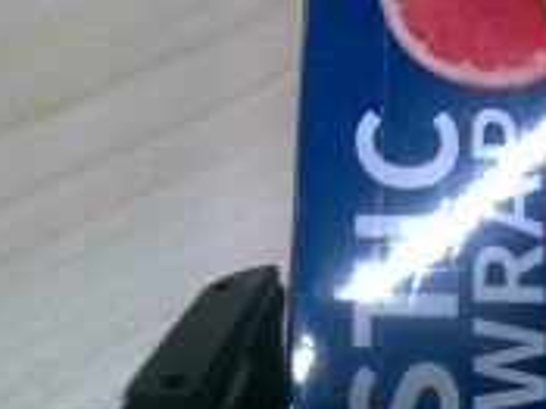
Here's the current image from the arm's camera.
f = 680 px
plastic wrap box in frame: yes
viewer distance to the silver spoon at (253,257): not visible
